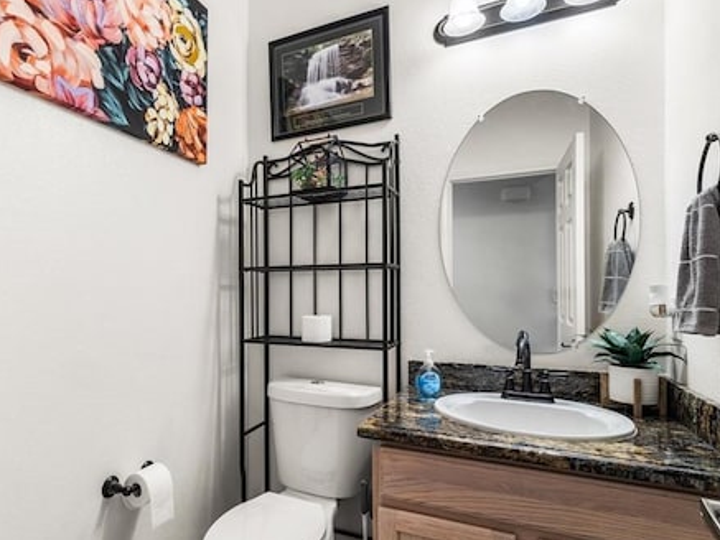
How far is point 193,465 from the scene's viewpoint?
61.1 inches

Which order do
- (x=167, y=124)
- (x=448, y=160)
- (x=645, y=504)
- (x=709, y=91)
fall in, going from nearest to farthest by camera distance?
(x=645, y=504), (x=709, y=91), (x=167, y=124), (x=448, y=160)

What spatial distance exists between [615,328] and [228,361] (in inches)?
56.3

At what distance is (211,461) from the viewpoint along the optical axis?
5.46 ft

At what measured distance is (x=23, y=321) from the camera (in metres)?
0.99

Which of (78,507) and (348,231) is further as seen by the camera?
(348,231)

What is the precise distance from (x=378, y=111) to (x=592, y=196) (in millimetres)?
831

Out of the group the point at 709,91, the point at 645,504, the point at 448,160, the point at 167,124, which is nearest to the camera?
the point at 645,504

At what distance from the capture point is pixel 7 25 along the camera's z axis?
3.13ft

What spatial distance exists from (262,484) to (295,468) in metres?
0.49

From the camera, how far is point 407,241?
70.2 inches

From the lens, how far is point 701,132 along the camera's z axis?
128 cm

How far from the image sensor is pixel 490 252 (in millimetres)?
1680

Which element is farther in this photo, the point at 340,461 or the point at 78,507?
the point at 340,461

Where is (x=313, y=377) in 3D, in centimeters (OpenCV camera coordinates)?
(-21, 47, 186)

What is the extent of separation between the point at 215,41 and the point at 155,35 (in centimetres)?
41

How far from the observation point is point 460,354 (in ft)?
5.53

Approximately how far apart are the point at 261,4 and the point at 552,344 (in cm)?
191

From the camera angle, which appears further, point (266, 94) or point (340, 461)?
point (266, 94)

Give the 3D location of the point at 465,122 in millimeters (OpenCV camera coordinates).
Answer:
(374, -540, 1732)

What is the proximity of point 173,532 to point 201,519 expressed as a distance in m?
0.16

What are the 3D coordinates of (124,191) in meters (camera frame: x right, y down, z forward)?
(-0.74, -0.24, 1.30)

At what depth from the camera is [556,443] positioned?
1110 millimetres
